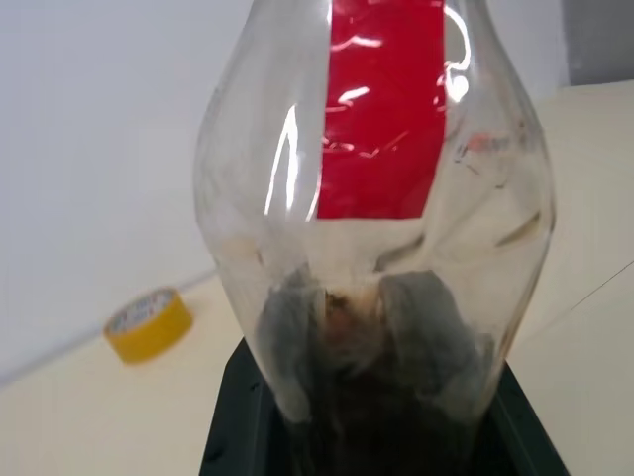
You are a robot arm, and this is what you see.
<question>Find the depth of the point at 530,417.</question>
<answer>6.6 cm</answer>
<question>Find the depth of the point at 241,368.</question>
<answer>7.0 cm</answer>
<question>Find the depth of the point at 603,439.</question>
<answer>18.2 cm</answer>
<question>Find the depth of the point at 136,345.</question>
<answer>41.4 cm</answer>
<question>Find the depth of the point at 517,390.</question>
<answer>7.3 cm</answer>
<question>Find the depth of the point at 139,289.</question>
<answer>51.9 cm</answer>
